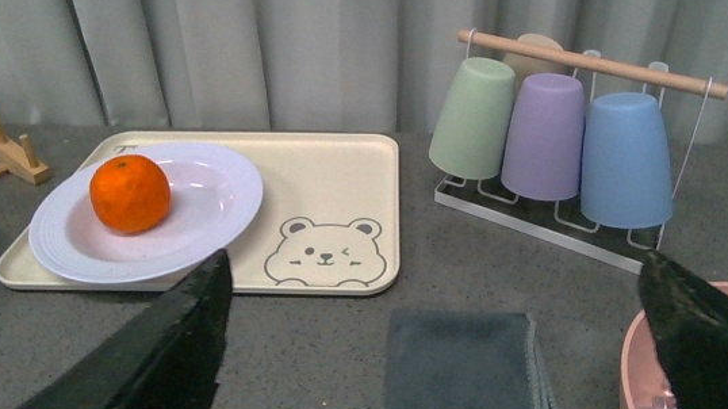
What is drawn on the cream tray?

It has a simple line drawing of a winking bear.

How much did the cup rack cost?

The photo doesn't show what the rack cost, so I can't tell.

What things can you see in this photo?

There is an orange fruit on a plate, a cream tray, a rack with three cups, a folded dark grey cloth, part of a pink object, a bit of a wooden item and a grey curtain.

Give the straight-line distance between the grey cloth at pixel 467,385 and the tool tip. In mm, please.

about 343 mm

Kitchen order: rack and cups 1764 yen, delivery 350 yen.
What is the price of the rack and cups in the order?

The rack and cups are 1764 yen.

